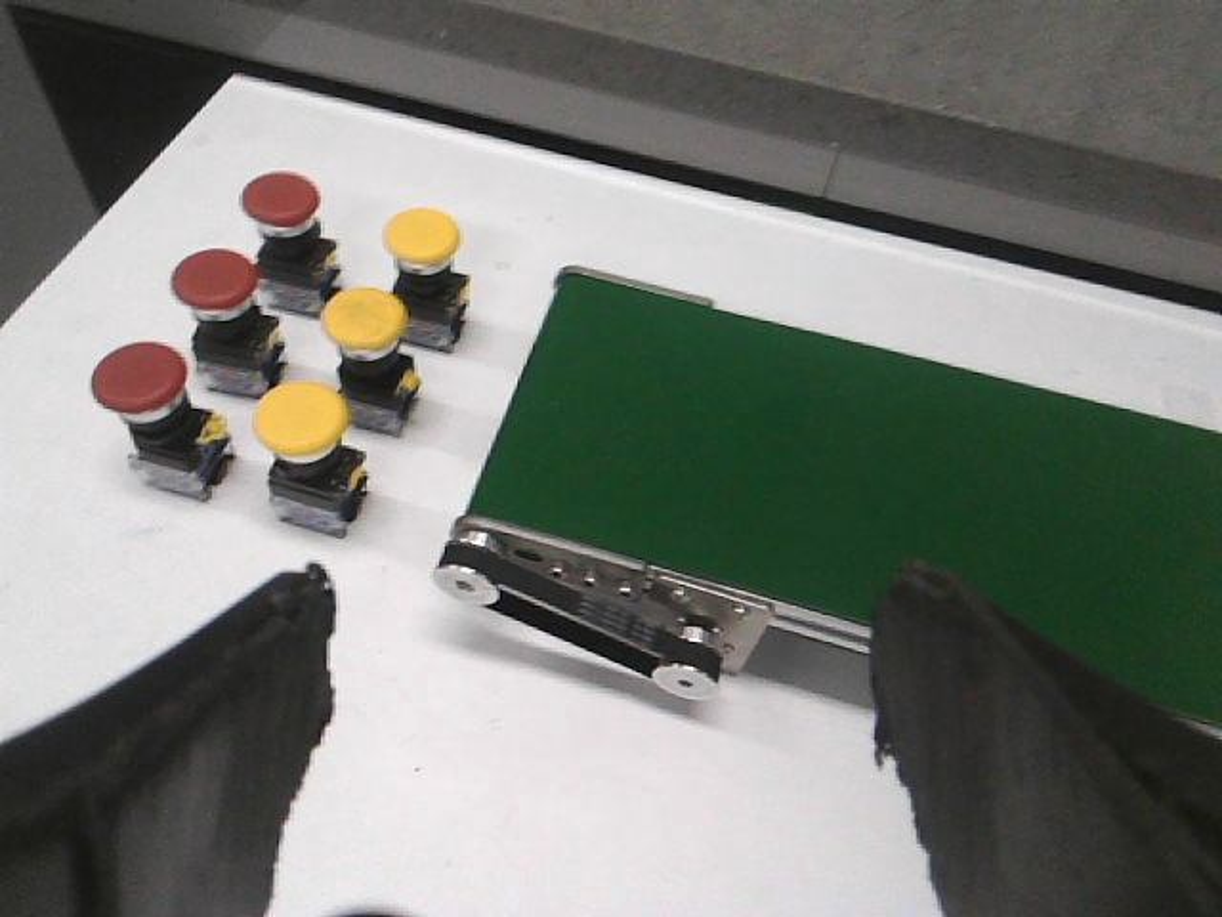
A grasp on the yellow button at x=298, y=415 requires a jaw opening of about 1.5 inches.
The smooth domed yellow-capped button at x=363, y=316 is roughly 1.5 inches across.
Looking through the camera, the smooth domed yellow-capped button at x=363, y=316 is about 16.9 inches away.
